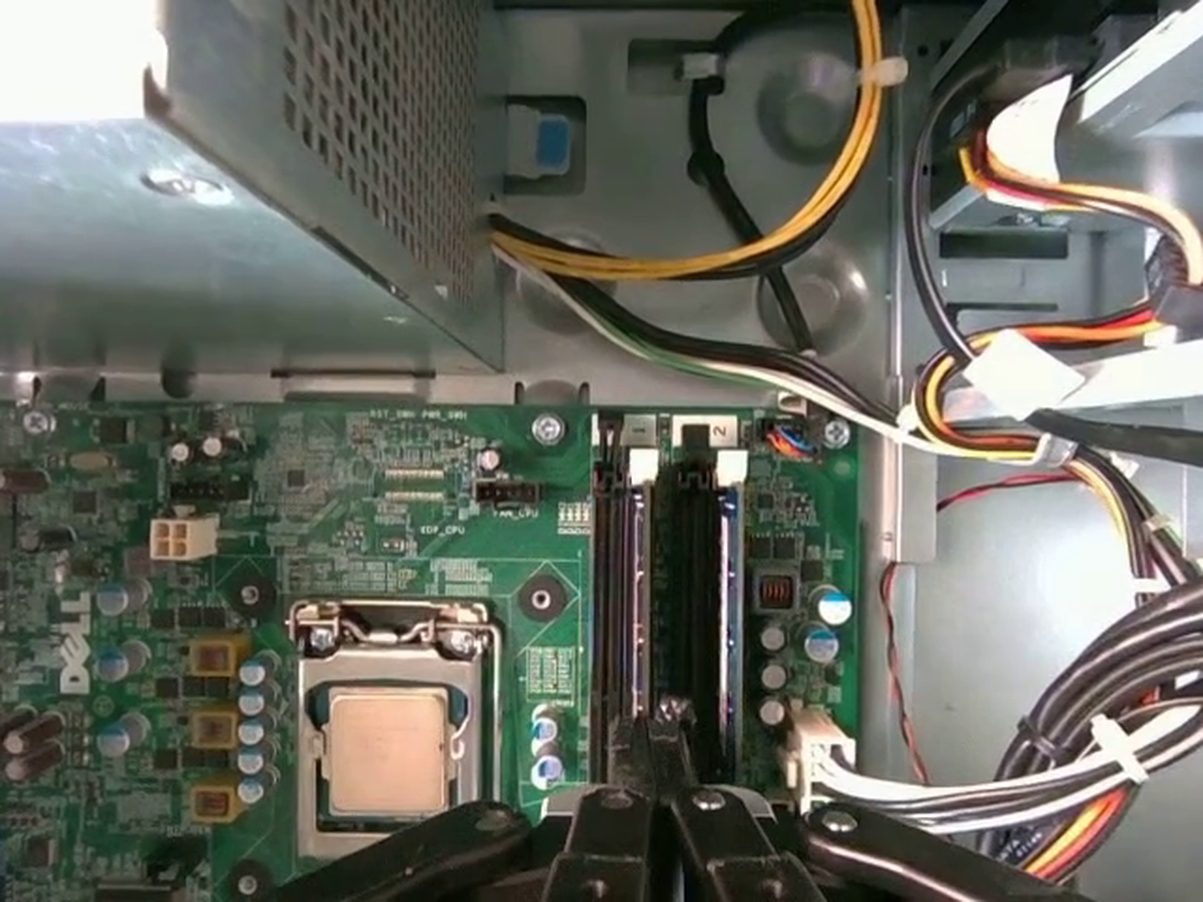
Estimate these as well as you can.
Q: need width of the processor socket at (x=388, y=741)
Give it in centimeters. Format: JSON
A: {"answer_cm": 3.0}
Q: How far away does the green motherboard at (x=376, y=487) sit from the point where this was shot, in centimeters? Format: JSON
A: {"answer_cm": 19.0}
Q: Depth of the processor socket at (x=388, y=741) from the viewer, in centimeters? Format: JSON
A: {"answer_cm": 18.4}
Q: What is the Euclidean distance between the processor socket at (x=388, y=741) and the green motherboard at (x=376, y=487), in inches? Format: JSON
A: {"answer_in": 2.5}
